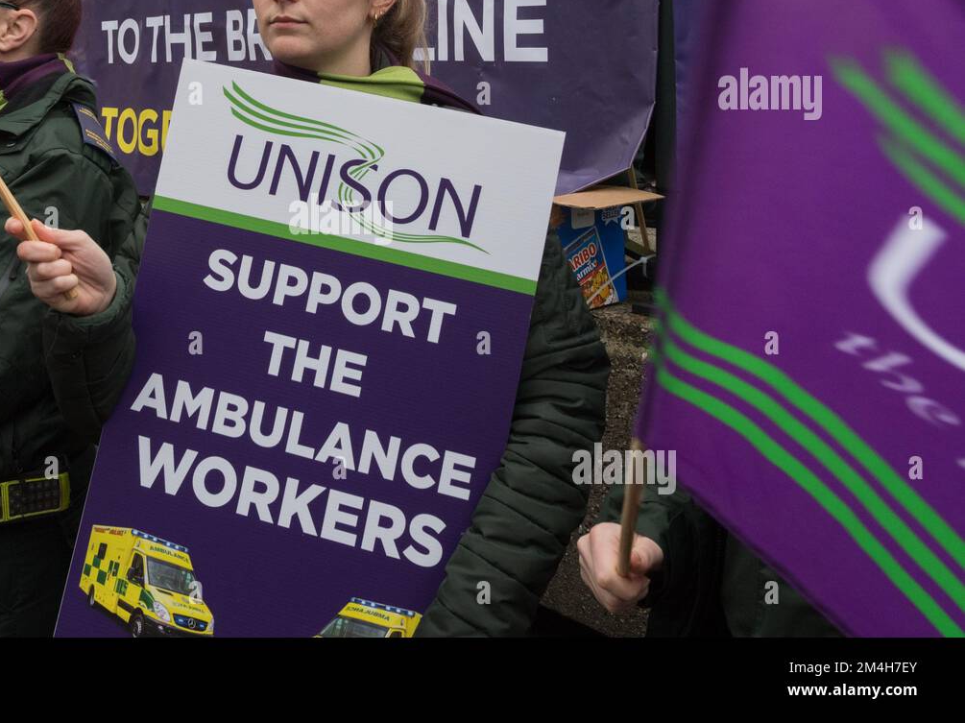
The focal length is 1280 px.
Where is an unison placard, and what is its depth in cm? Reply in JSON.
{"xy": [311, 361], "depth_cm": 139.0}
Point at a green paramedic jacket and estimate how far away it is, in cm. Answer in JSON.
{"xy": [517, 481], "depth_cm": 133.7}
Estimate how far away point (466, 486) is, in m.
1.353
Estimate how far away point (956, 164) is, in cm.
97.6
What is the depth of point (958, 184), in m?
0.977
